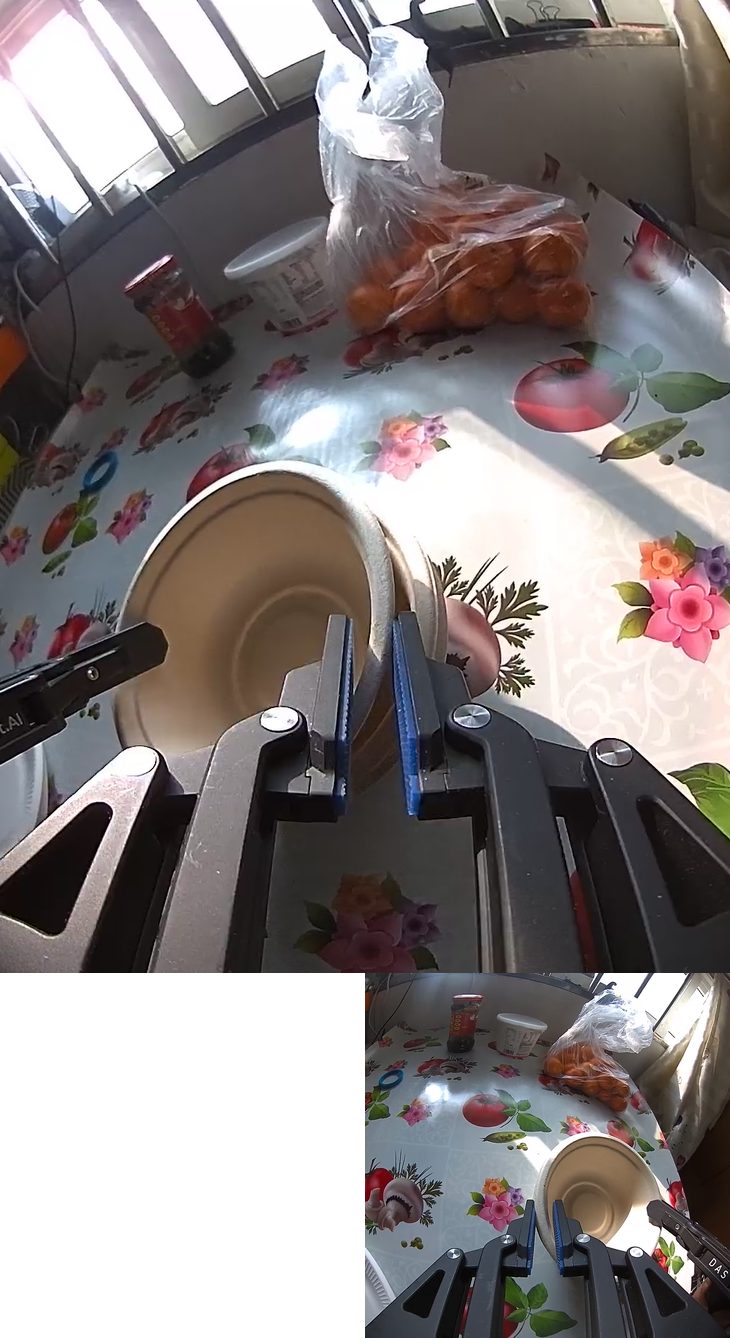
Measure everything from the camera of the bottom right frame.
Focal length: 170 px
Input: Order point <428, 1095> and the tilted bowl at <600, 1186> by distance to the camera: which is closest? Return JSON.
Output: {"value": "tilted bowl at <600, 1186>"}
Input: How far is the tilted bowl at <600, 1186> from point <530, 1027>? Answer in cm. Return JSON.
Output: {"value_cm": 32.4}
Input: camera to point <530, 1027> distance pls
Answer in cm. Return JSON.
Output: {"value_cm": 27.9}
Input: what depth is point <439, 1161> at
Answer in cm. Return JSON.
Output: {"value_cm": 16.6}
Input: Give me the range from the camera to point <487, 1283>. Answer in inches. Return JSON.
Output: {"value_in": 1.9}
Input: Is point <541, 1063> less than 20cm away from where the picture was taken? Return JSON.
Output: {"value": false}
